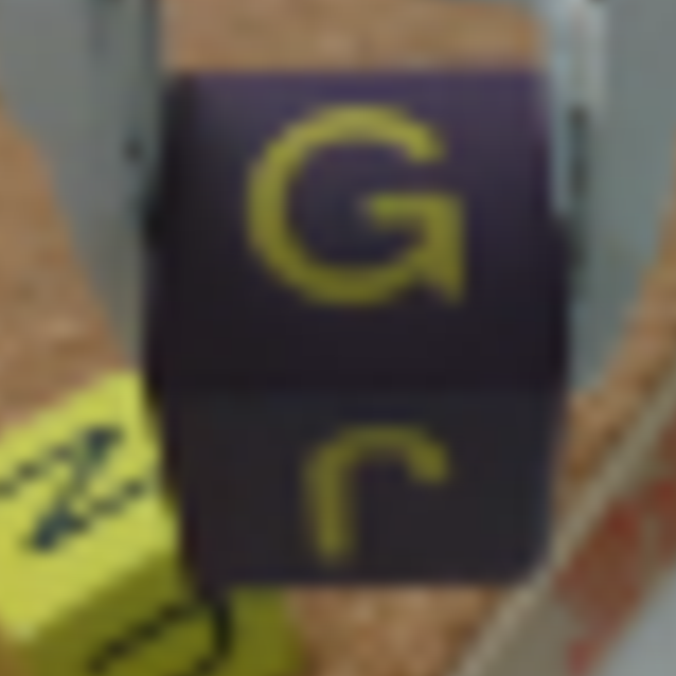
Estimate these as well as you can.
Query: What's the range from the camera to the spot at pixel column 151, row 542?
1) 4.5 inches 2) 2.2 inches 3) 9.3 inches 4) 19.4 inches
Result: 3)
Query: how far is the spot at pixel column 80, row 524 from the spot at pixel column 151, row 542 in real life
(in inches)
Result: 0.4 inches
Query: When you look at this picture and think about how far things are from the camera, which would you say is nearer, the spot at pixel column 667, row 346 or the spot at pixel column 471, row 186?
1) the spot at pixel column 471, row 186 2) the spot at pixel column 667, row 346
Result: 1)
Query: Is the spot at pixel column 80, row 524 further away from the camera than the spot at pixel column 169, row 293?
1) No 2) Yes
Result: 2)
Query: What's the depth of the spot at pixel column 418, row 471 in this frame?
1) 16.0 inches 2) 7.9 inches 3) 3.9 inches
Result: 2)
Query: I want to know how far the spot at pixel column 240, row 560 is from the camera.
1) 8.7 inches 2) 5.6 inches 3) 13.4 inches
Result: 1)
Query: How far is the spot at pixel column 240, row 560 located from the spot at pixel column 667, row 346?
1) 4.2 inches 2) 3.0 inches 3) 2.1 inches
Result: 1)
